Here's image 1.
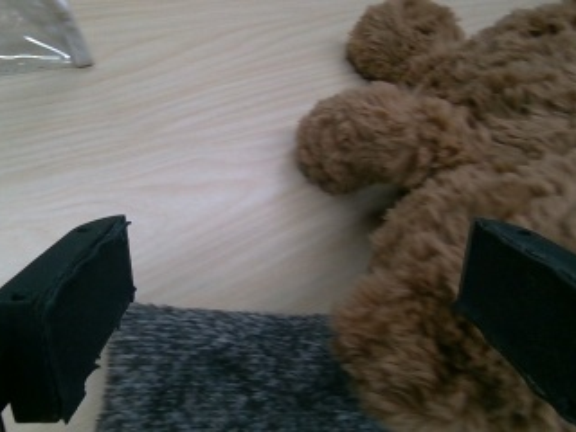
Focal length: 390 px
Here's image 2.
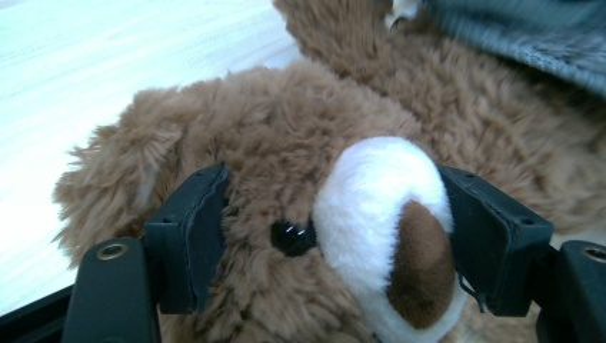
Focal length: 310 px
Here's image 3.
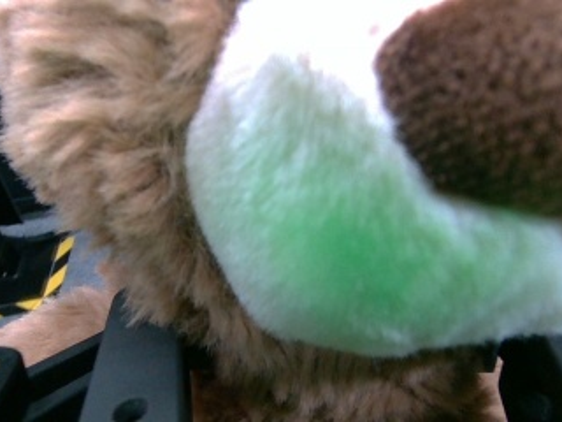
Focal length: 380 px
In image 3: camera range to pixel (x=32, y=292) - 126 cm
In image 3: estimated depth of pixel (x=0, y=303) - 123 cm
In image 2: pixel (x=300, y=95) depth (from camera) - 15 cm
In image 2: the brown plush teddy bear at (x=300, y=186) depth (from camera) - 11 cm
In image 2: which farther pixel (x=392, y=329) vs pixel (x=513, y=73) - Pixel (x=513, y=73)
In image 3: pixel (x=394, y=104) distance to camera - 4 cm
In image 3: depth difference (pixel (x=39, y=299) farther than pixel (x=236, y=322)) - 118 cm
